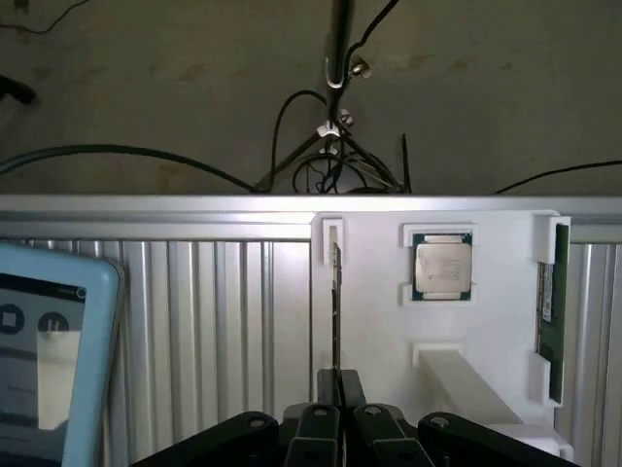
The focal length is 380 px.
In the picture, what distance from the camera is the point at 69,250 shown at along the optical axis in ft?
1.044

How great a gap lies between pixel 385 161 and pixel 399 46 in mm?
345

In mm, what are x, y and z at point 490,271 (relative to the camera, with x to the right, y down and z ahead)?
(143, 27, 303)

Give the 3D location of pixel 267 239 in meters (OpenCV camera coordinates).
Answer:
(-0.035, 0.001, 0.315)

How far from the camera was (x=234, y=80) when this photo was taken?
114.6 cm

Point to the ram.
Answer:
[335, 311]

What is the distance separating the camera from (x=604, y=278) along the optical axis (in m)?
0.311

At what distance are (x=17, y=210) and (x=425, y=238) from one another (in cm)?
33.4

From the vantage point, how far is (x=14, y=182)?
1.179 m

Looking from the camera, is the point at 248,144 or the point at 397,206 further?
the point at 248,144

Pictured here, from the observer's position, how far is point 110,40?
1146mm

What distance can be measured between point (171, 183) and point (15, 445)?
0.940m

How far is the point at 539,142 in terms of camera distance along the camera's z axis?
1.124 meters

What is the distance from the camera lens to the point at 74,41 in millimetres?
1149

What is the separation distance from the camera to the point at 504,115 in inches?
44.28

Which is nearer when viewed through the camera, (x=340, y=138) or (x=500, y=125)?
(x=340, y=138)

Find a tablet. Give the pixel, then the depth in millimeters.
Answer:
[49,351], 293 millimeters

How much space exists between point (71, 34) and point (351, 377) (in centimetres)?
141.8

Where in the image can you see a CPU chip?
(444, 266)

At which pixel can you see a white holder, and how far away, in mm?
(486, 332), 306 mm
